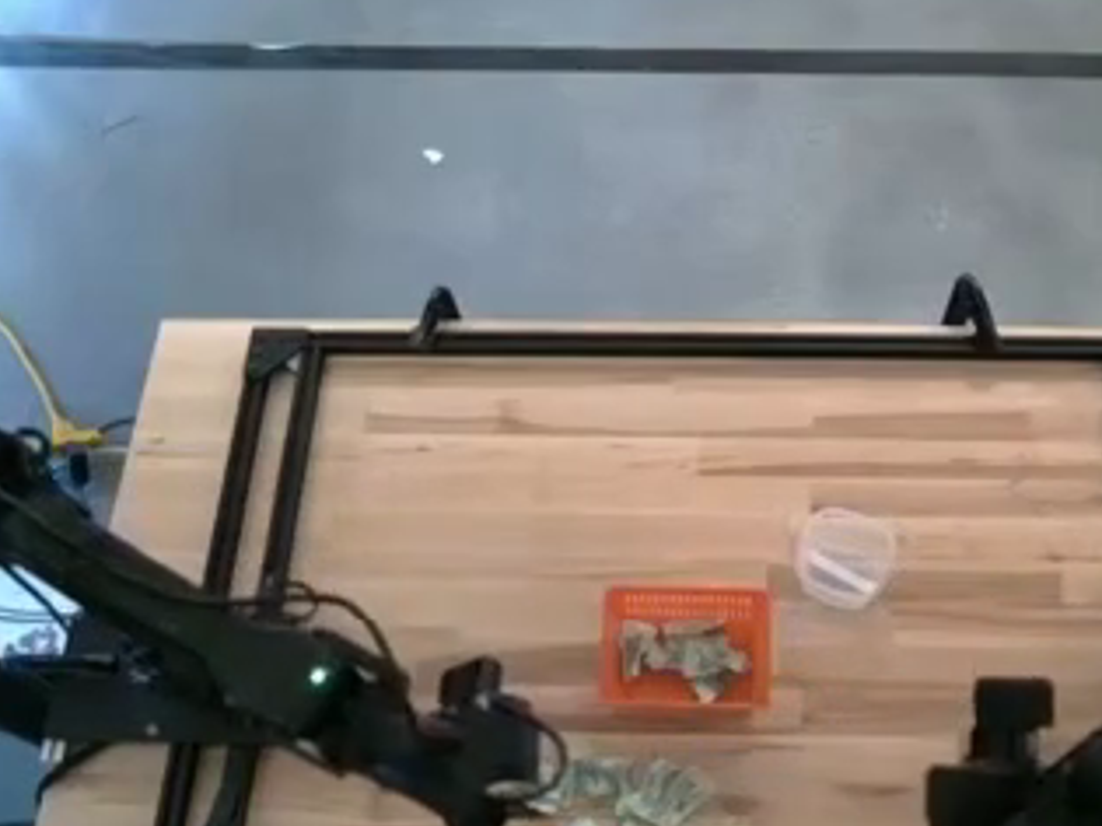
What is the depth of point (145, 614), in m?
0.694
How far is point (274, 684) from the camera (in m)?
0.723
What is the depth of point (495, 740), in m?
0.819
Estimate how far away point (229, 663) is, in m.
0.715
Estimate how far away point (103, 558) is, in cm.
68.4
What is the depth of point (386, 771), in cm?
73.8
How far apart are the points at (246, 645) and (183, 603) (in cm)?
4.7
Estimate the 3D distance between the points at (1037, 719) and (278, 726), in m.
0.555
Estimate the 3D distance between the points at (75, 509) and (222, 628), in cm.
11.3
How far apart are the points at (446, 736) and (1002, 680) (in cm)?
42.4
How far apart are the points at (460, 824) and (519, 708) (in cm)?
10.1
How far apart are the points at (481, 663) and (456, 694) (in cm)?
3.1
